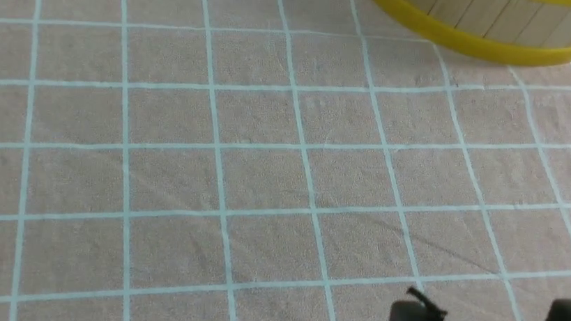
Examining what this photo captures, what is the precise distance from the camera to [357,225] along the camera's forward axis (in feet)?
1.063

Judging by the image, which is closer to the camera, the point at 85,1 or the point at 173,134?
the point at 173,134

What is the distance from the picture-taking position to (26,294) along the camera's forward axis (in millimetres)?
267

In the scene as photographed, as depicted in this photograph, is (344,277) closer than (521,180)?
Yes

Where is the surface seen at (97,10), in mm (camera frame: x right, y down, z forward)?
(-108, -86, 362)

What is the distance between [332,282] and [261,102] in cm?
11.0

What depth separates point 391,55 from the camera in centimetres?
39.3

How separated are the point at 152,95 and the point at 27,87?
0.065m

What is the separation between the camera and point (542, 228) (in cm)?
34.9

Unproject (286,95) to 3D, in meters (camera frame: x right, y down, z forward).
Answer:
(0.001, -0.037, 0.360)

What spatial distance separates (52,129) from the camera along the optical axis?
1.034ft

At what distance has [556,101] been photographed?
1.316ft

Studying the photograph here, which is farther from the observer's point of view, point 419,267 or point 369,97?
point 369,97

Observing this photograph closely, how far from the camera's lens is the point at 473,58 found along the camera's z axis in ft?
1.336

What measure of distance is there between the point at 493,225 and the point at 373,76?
109 mm

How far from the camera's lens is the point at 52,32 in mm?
347

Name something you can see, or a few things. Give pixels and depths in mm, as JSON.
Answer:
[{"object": "steamer", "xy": [491, 9], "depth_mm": 380}]

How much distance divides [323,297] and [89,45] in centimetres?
18.8
